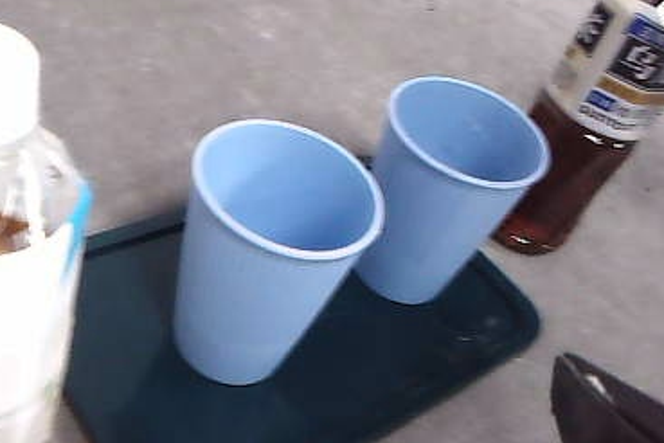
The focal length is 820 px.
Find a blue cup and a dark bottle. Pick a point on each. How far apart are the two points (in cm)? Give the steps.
Blue cup: at (285, 211), depth ≈ 39.5 cm
Dark bottle: at (639, 40), depth ≈ 40.0 cm
Difference in the image plane ≈ 19.2 cm
Depth difference = 40.0 - 39.5 = 0.5 cm
Straight-line distance = √(difference in the image plane² + depth difference²) = √(19.2² + 0.5²) = 19.2 cm
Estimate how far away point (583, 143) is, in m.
0.449
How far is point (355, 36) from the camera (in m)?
0.673
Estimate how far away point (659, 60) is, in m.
0.401
